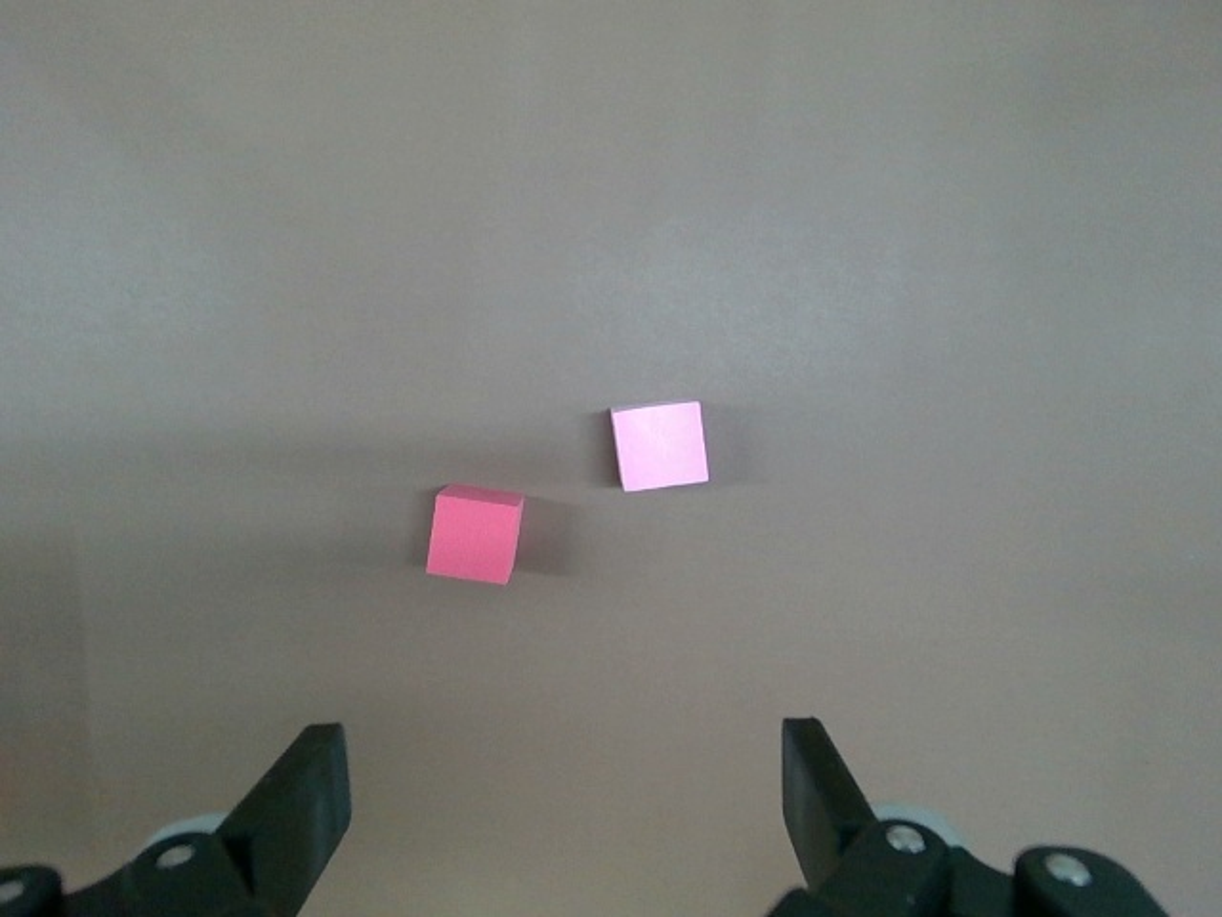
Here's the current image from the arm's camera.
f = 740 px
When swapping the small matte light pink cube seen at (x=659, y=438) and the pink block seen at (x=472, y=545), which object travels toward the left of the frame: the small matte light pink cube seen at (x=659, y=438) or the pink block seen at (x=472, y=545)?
the small matte light pink cube
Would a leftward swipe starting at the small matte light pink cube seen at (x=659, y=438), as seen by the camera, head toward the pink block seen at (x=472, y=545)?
yes
